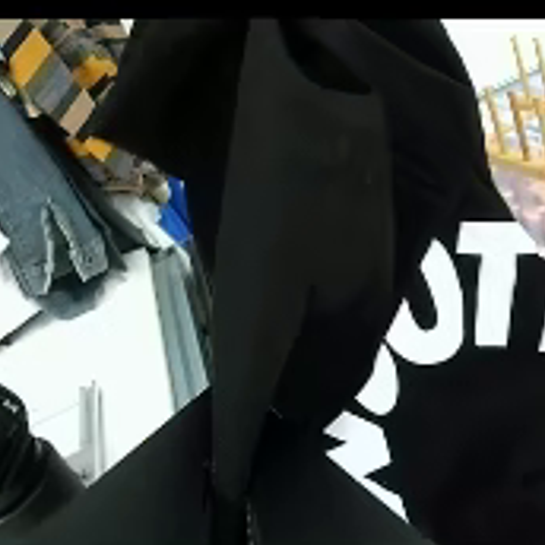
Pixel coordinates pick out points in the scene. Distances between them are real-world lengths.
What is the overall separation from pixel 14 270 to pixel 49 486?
1.545 feet

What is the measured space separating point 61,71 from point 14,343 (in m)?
0.393

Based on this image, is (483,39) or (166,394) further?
(483,39)

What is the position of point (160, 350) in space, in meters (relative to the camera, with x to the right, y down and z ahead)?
(-0.136, 0.094, 0.868)

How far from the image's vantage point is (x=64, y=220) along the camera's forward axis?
0.942 metres

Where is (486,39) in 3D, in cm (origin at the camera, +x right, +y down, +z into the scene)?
(32.4, -35.3, 116.5)

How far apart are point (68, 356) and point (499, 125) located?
0.661 m

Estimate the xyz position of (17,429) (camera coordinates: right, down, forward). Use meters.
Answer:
(-0.213, 0.131, 0.588)

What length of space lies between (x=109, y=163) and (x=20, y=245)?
167mm

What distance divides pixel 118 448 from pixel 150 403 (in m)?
0.065

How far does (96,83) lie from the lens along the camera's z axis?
106.5 cm

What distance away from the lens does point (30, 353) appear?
3.237 feet

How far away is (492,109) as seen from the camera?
3.531ft

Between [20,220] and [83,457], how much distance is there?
1.228 feet

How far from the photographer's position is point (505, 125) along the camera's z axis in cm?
102.7

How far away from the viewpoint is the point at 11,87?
0.900 meters

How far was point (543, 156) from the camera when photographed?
920mm

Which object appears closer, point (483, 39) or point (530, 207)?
point (530, 207)

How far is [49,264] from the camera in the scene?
3.182ft

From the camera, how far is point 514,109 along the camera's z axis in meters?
1.019
